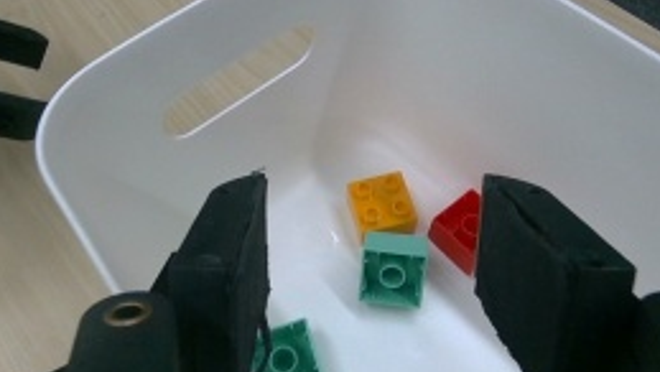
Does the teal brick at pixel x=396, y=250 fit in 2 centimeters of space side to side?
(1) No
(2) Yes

1

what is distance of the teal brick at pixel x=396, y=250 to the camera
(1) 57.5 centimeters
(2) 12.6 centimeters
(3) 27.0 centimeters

3

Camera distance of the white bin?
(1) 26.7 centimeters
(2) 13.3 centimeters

1

